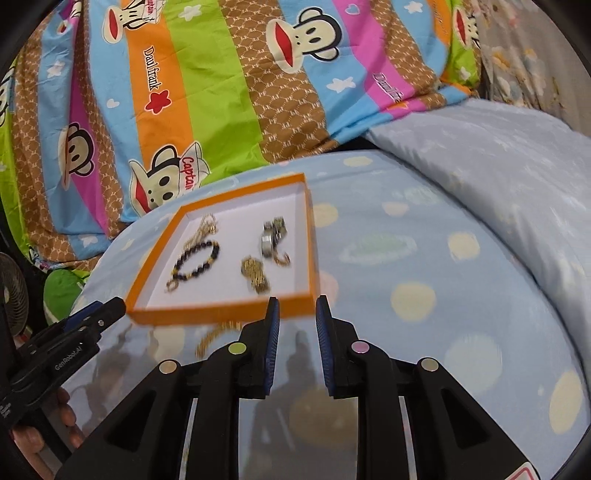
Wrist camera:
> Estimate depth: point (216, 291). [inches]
9 inches
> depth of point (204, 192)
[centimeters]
42 centimeters
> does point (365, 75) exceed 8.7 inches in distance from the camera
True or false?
true
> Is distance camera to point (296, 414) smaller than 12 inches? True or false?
true
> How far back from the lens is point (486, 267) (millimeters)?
155 millimeters
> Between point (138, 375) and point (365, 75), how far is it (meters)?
0.66 meters
